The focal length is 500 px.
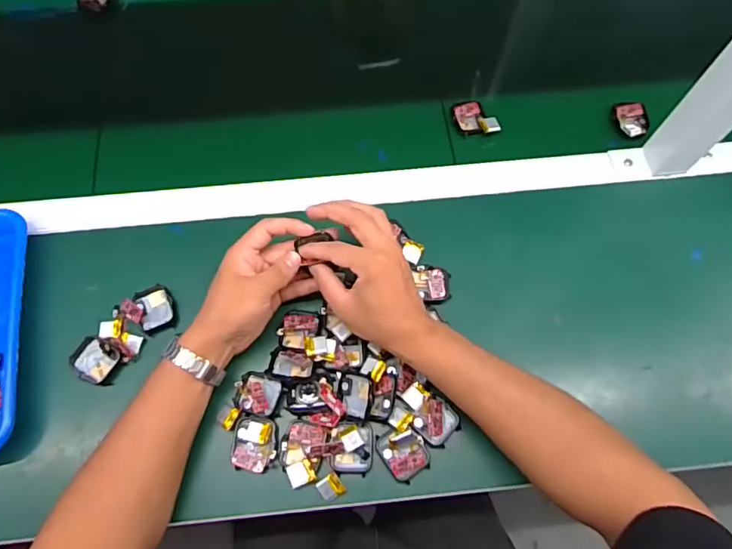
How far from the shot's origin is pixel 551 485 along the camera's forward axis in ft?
1.302

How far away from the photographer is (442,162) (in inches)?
22.80

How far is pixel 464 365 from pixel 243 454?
21.0cm

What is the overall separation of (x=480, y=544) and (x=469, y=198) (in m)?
0.412

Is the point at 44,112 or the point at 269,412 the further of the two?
the point at 44,112

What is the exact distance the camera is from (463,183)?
559 millimetres

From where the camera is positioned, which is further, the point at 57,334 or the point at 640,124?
the point at 640,124

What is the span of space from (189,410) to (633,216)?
480 millimetres

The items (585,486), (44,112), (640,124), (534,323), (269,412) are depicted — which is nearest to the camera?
(585,486)

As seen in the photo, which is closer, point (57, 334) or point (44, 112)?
point (57, 334)

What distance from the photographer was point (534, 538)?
104.6 centimetres

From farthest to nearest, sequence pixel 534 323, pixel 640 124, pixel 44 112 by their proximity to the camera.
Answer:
1. pixel 44 112
2. pixel 640 124
3. pixel 534 323

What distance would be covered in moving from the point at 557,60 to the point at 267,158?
2.520 ft

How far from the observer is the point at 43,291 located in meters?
0.486

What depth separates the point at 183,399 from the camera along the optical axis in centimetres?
42.1

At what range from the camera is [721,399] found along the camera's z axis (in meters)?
0.472

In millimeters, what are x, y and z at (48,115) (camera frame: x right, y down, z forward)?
(-643, -323, 1010)

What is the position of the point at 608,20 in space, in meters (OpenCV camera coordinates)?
(0.460, -0.483, 0.954)

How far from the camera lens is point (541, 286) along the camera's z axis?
51.2cm

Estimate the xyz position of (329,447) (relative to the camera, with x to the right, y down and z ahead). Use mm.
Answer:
(-32, 152, 440)

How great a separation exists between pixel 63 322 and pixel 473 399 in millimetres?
391

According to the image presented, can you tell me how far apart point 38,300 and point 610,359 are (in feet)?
1.823

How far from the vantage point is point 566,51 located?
104.7 centimetres
